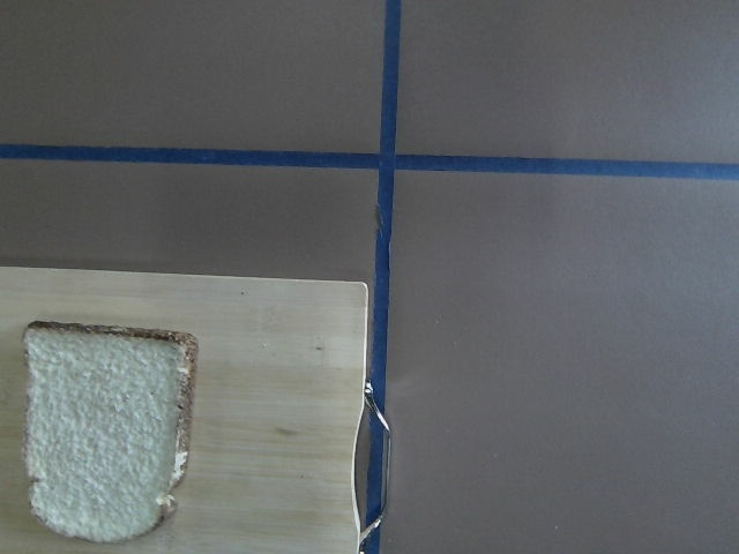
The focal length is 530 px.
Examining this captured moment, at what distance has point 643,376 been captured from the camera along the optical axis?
352 mm

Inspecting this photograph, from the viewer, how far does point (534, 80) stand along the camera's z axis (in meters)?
0.353

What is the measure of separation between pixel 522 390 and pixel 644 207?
0.477ft

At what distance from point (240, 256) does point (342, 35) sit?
164mm

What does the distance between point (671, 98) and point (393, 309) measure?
22.9cm

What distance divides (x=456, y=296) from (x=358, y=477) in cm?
13.9

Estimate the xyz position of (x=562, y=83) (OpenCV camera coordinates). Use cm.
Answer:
(12.7, -12.7, 35.2)

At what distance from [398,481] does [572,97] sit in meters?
0.280

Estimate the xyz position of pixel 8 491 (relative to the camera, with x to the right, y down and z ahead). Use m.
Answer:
(-0.244, 0.146, 0.358)

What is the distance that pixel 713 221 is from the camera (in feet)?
1.145

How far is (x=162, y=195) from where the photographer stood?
14.34 inches

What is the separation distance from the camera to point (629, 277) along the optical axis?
0.352m

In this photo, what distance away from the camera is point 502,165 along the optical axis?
13.95 inches

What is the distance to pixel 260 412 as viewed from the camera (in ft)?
1.147

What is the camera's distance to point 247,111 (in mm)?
361

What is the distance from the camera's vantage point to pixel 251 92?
1.184ft

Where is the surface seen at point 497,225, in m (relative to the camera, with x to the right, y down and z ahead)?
(0.084, -0.033, 0.355)

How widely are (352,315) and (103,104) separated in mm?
224
